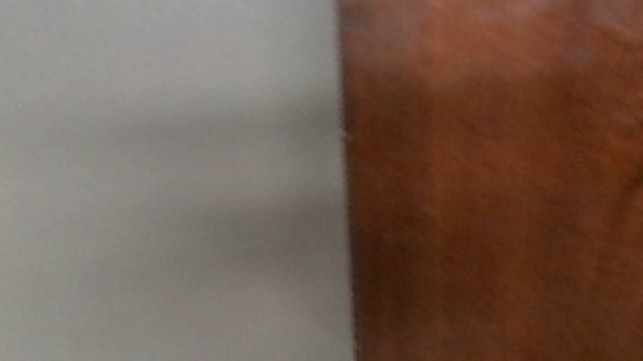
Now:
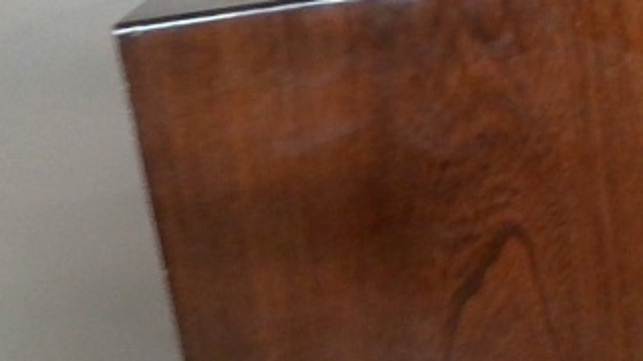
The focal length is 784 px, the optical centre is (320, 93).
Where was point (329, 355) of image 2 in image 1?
[494, 236]
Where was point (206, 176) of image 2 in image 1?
[401, 37]
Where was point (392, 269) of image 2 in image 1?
[568, 150]
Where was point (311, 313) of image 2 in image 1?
[483, 189]
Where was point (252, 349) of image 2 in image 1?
[420, 222]
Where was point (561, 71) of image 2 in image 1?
out of view
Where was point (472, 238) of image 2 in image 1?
out of view
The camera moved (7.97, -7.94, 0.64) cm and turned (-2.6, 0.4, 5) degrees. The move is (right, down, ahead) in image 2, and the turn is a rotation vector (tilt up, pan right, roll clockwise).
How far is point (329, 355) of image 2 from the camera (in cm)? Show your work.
In image 1: (494, 236)
Lens distortion: small
With the camera's turn undone = (494, 236) rotated by (2.6, -0.4, -5) degrees = (497, 184)
Disparity in y = 184 - 355 = -171 px
Pixels from centre = 184 - 93 = 91 px
Depth = (focal length · move down - pixels from centre · move ahead) / disparity = (784 · (-7.94) - 91 · 0.64) / (-171) = (-6224.96 - 58.24) / (-171) = -6283.2 / (-171) = 36.7 cm
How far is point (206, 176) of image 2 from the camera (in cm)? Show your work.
In image 1: (401, 37)
Lens distortion: small
With the camera's turn undone = (401, 37) rotated by (2.6, -0.4, -5) degrees = (389, -5)
Disparity in x = 389 - 206 = 183 px
Pixels from centre = 389 - 320 = 69 px
Depth = (focal length · move right - pixels from centre · move ahead) / disparity = (784 · 7.97 - 69 · 0.64) / 183 = (6248.48 - 44.16) / 183 = 6204.32 / 183 = 33.9 cm
